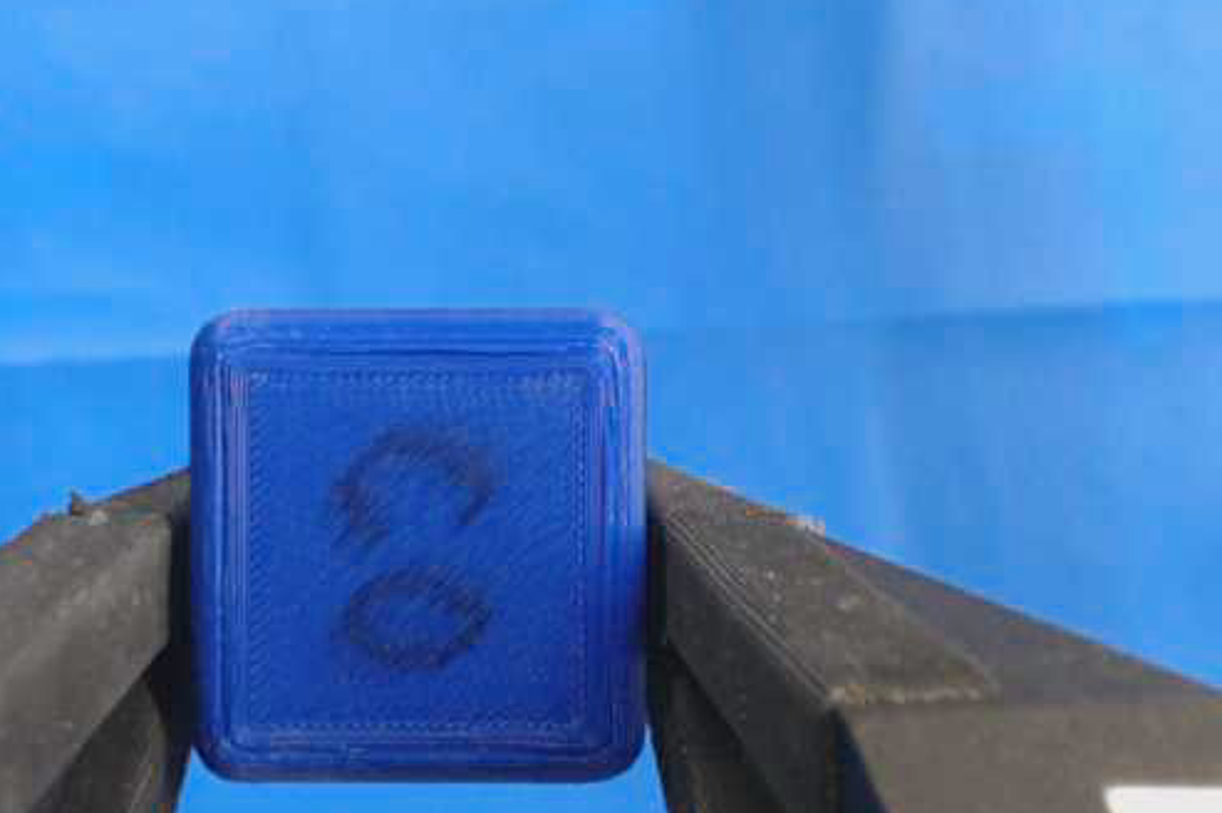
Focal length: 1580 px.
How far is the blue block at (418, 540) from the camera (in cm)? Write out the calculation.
True size ≈ 3.9 cm
Endpoints: (418, 313), (418, 779)
Apparent size = 779 - 313 = 466 px
Distance from the camera = focal length * true size / apparent size = 1580 * 3.9 / 466 = 13.2 cm
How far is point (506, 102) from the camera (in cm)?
44.2
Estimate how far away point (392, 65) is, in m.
0.444
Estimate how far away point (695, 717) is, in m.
0.137
